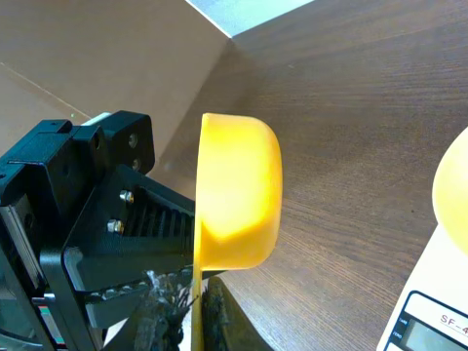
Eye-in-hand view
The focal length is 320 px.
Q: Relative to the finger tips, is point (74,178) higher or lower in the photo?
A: higher
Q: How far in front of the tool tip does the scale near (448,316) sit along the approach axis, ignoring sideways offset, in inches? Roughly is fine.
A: 3
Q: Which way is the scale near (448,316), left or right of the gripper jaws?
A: right
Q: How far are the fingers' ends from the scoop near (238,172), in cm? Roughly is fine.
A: 4
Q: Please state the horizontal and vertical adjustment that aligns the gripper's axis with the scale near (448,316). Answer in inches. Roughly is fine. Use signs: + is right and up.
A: 7, -4
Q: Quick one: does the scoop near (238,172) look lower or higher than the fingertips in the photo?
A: higher
